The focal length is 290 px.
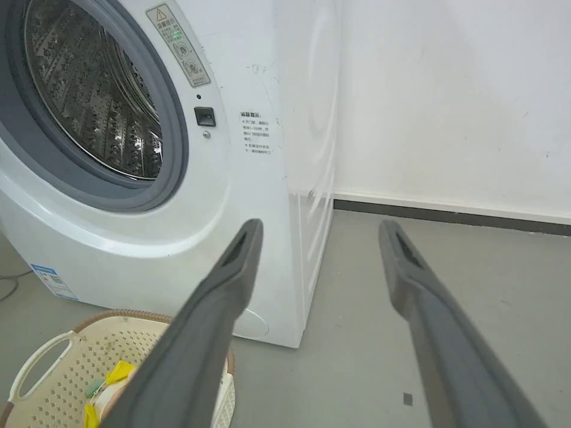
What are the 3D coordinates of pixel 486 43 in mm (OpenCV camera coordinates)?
(454, -388, 605)

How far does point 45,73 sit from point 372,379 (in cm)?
80.8

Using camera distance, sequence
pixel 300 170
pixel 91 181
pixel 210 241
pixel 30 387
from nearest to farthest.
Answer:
pixel 300 170, pixel 210 241, pixel 91 181, pixel 30 387

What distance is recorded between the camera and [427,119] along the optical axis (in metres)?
0.74

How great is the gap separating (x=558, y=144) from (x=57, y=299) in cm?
135.3

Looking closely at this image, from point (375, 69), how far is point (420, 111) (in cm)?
16.1

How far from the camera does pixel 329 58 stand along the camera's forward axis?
54.2cm

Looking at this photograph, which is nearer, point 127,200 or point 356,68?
point 127,200

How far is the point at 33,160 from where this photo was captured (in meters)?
0.49

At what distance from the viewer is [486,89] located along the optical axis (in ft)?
2.15

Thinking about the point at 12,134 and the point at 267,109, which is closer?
the point at 267,109

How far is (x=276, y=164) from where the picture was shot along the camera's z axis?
34.0 cm

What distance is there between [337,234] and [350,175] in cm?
18.9

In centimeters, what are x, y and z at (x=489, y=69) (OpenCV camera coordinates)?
(47.9, -34.3, 63.1)

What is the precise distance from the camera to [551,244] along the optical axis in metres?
0.78

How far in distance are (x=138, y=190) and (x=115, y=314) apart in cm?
23.1

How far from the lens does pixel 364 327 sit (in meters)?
0.64

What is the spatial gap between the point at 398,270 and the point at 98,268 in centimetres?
65.8

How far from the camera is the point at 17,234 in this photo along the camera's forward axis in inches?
24.02

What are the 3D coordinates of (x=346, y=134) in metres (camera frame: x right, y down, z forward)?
(0.175, -0.232, 0.830)

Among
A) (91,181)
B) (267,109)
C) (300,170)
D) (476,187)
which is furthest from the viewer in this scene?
(476,187)

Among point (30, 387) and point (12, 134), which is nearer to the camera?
point (12, 134)

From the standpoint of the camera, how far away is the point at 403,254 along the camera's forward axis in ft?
0.31
